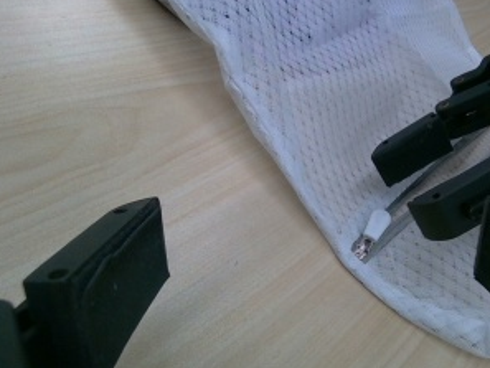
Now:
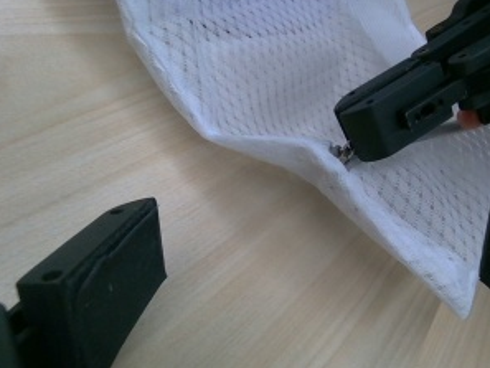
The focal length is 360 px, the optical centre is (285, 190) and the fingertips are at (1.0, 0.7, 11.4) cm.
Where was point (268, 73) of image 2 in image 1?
[337, 105]
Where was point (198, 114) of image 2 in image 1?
[281, 148]
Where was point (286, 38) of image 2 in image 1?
[351, 73]
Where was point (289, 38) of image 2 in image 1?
[354, 73]
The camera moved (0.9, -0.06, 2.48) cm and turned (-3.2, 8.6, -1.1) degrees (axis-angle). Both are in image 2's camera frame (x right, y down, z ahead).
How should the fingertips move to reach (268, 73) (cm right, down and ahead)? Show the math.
In image 1: (337, 105)
Lens distortion: small
With the camera's turn undone = (337, 105) rotated by (3.2, -8.6, 1.1) degrees = (285, 85)
Disparity in x = 285 - 268 = 17 px
Pixels from centre = 285 - 285 = 0 px
Depth = (focal length · move right - pixels from centre · move ahead) / disparity = (360 · 0.9 - 0 · 2.48) / 17 = (324 - 0) / 17 = 324 / 17 = 19.1 cm
Right of the camera = (x - centre x) · depth / focal length = (268 - 285) · 19.1 / 360 = -0.9 cm
Down from the camera = (y - centre y) · depth / focal length = (73 - 190) · 19.1 / 360 = -6.2 cm
From the fingertips = (right, down, depth) - fingertips = (-0.9, -6.2, 19.1) - (1.0, 0.7, 11.4) = (-1.9, -6.9, 7.7) cm
Between the fingers? no
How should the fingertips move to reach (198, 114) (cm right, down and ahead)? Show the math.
In image 1: (281, 148)
Lens distortion: small
With the camera's turn undone = (281, 148) rotated by (3.2, -8.6, 1.1) degrees = (227, 126)
Disparity in x = 227 - 198 = 29 px
Pixels from centre = 227 - 285 = -58 px
Depth = (focal length · move right - pixels from centre · move ahead) / disparity = (360 · 0.9 - (-58) · 2.48) / 29 = (324 - (-143.84)) / 29 = 467.84 / 29 = 16.1 cm
Right of the camera = (x - centre x) · depth / focal length = (198 - 285) · 16.1 / 360 = -3.9 cm
Down from the camera = (y - centre y) · depth / focal length = (114 - 190) · 16.1 / 360 = -3.4 cm
From the fingertips = (right, down, depth) - fingertips = (-3.9, -3.4, 16.1) - (1.0, 0.7, 11.4) = (-4.9, -4.1, 4.7) cm
Between the fingers? no
